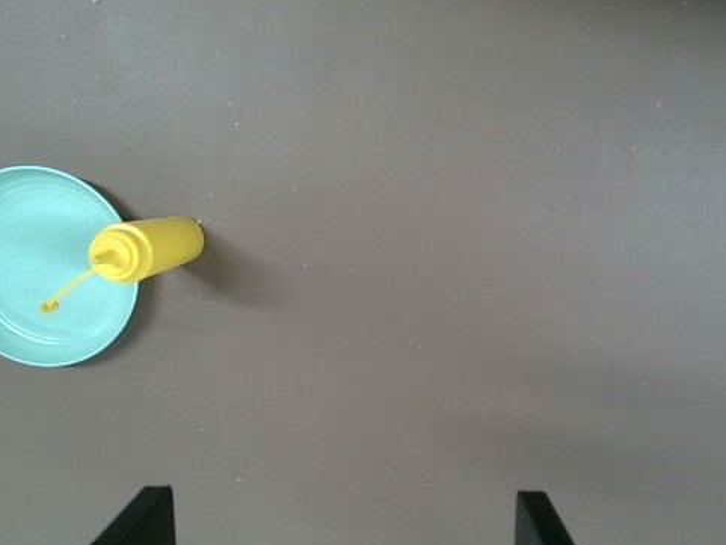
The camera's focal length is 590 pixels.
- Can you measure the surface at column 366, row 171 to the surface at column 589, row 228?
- 22.9 cm
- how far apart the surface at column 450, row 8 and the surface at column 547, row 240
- 24.1 cm
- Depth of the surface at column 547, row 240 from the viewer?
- 57.7 cm
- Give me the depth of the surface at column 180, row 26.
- 56.8 cm
